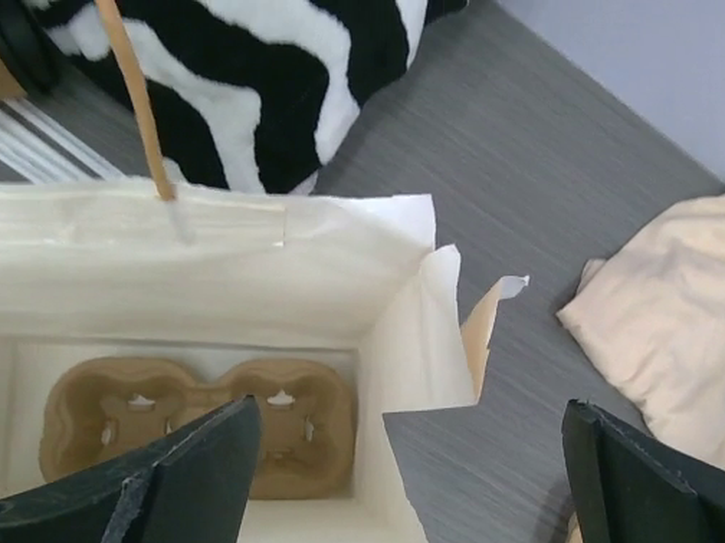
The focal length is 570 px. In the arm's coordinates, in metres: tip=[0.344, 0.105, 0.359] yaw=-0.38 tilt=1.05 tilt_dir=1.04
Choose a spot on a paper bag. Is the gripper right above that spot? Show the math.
Paper bag: at (81, 272)
Going straight down, the gripper lands at: (319, 423)
Error right in the image ≈ -0.123 m
Error up in the image ≈ 0.064 m
Image right, in the arm's axes = (cos(yaw), sin(yaw)) = (cos(-0.38), sin(-0.38)) = (0.929, -0.371)
Image up, in the arm's axes = (-sin(yaw), cos(yaw)) = (0.371, 0.929)
Move = error right × image right + error up × image up = -0.123 × (0.929, -0.371) + 0.064 × (0.371, 0.929) = (-0.091, 0.105) m
Goal = tip + move = (0.344, 0.105) + (-0.091, 0.105) = (0.253, 0.210) m
Length of the move = √((-0.091)² + 0.105²) = 0.139 m
Lined up (within 0.02 m)? 0.139 ≥ 0.02, so no
